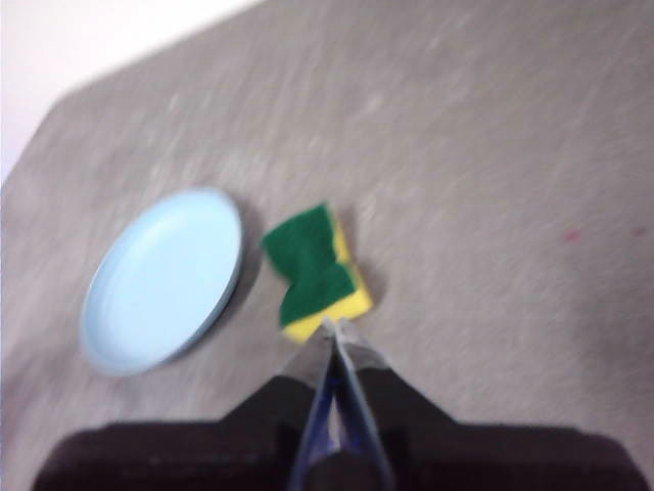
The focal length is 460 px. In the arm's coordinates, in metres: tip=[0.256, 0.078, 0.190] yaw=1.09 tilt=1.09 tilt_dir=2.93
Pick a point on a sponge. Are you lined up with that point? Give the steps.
Sponge: at (308, 251)
Going straight down, the gripper lands at: (473, 467)
Offset right in the image: about -0.091 m
Offset up in the image: about 0.153 m
Image right, in the arm's axes = (cos(yaw), sin(yaw)) = (cos(1.09), sin(1.09)) = (0.462, 0.887)
Image up, in the arm's axes = (-sin(yaw), cos(yaw)) = (-0.887, 0.462)
Move = offset right * image right + offset up * image up = -0.091 * (0.462, 0.887) + 0.153 * (-0.887, 0.462) = (-0.178, -0.010) m
New position = tip + move = (0.256, 0.078) + (-0.178, -0.010) = (0.078, 0.068) m
Distance to move = sqrt((-0.178)^2 + (-0.010)^2) = 0.178 m
Lined up (within 0.02 m)? 0.178 >= 0.02, so no
